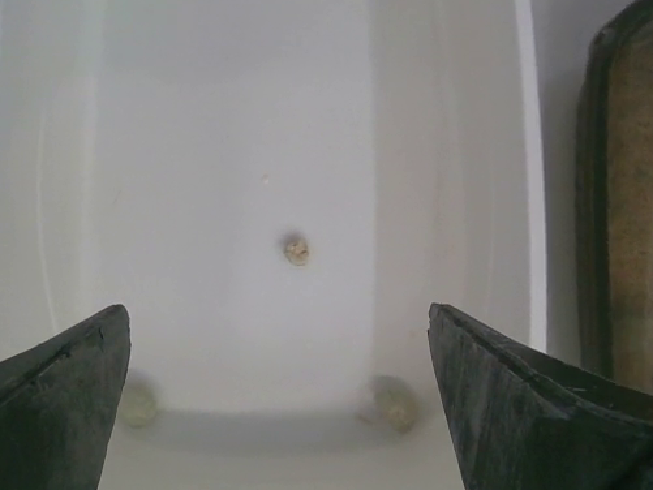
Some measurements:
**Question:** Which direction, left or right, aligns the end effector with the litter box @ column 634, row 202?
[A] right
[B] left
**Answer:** A

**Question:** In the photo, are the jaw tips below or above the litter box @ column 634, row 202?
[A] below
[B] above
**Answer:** A

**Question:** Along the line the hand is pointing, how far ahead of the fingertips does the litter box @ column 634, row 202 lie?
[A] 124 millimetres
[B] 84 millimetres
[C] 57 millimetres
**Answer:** A

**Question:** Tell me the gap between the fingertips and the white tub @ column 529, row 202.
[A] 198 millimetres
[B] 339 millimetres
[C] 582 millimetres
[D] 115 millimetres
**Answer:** A

